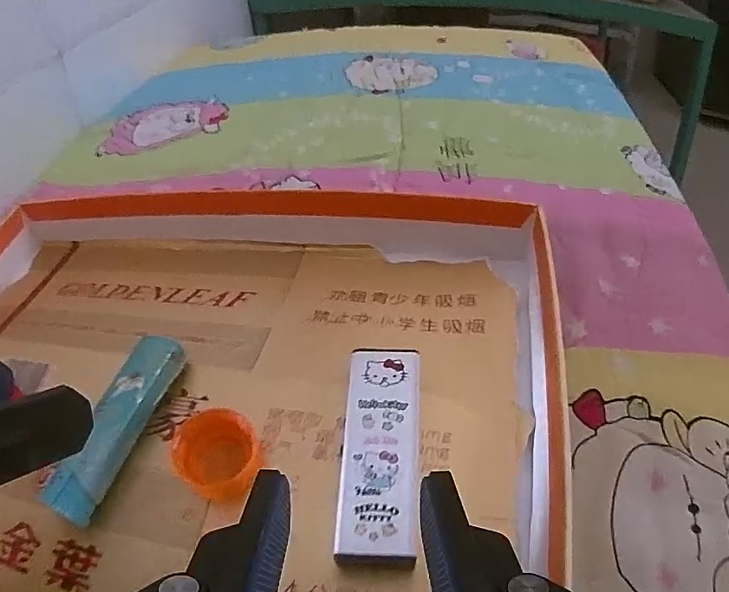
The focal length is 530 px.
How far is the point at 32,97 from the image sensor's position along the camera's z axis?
1.285 feet

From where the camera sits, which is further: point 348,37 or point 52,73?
point 348,37

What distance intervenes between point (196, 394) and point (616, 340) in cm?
17.8

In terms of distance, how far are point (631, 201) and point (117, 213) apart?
0.300m

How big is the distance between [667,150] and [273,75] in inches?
55.41

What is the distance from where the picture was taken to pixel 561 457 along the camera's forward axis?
143 mm

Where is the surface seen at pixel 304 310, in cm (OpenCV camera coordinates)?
(-2.6, 0.6, 23.3)

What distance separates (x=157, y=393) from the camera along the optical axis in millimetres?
192

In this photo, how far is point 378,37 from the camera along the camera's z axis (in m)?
0.566

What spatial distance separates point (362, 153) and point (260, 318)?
0.522 feet

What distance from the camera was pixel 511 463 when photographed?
0.172 metres

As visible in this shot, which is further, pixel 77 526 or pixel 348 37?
pixel 348 37

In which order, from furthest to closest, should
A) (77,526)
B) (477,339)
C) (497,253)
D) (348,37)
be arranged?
(348,37)
(497,253)
(477,339)
(77,526)

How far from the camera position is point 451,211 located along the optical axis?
0.794 ft

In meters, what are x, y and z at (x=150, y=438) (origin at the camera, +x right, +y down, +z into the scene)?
(-0.082, 0.053, 0.187)

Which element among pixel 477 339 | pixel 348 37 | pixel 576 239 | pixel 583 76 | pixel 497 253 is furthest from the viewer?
pixel 348 37

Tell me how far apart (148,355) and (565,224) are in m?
0.219

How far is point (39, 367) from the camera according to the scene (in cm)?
21.2

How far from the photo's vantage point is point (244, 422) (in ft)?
0.584

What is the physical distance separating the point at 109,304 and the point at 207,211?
6.9 centimetres

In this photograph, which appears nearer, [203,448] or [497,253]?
[203,448]

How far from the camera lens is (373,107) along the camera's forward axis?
0.405 m

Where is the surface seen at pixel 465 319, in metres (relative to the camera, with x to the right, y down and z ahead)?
(0.042, 0.010, 0.223)
